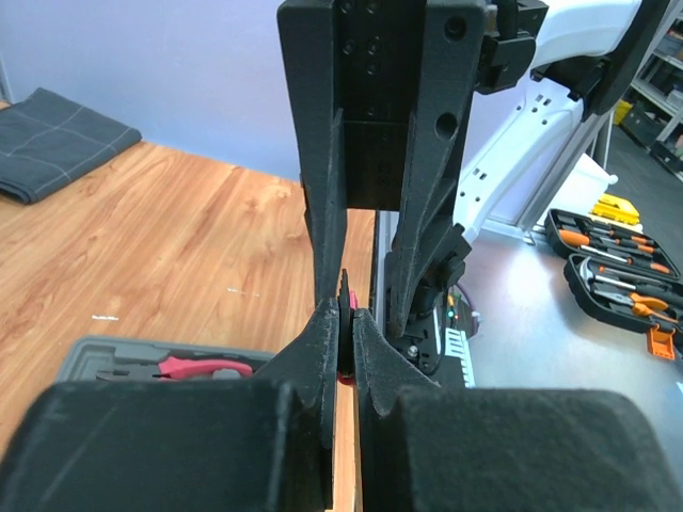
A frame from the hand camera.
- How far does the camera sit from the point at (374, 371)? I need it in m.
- The point at (374, 371) has a depth from the camera of 0.085m.
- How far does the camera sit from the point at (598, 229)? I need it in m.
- The point at (598, 229) has a depth from the camera of 0.860m.
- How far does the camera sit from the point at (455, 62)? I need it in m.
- The point at (455, 62) has a depth from the camera of 0.148m.
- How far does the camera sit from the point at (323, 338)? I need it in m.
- The point at (323, 338) has a depth from the camera of 0.105m.
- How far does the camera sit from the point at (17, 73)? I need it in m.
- The point at (17, 73) has a depth from the camera of 0.732m.
